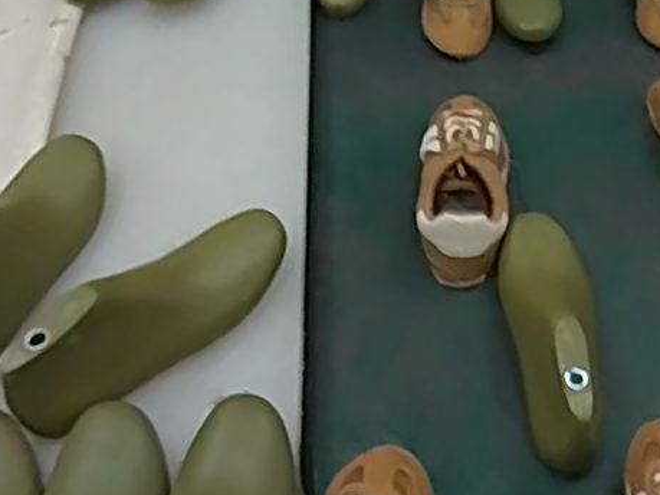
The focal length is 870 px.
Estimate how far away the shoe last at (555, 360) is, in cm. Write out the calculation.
Edge pixels: (521, 213), (581, 474)
True span across the line of sight ≈ 21.5 cm
Span in pixels = sqrt((581 - 521)^2 + (474 - 213)^2) = 268 px
Depth = focal length * true span / span in pixels = 870 * 21.5 / 268 = 69.8 cm
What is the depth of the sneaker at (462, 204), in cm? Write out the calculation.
Edge pixels: (461, 95), (461, 289)
True span across the line of sight ≈ 18.1 cm
Span in pixels = 289 - 95 = 194 px
Depth = focal length * true span / span in pixels = 870 * 18.1 / 194 = 81.2 cm
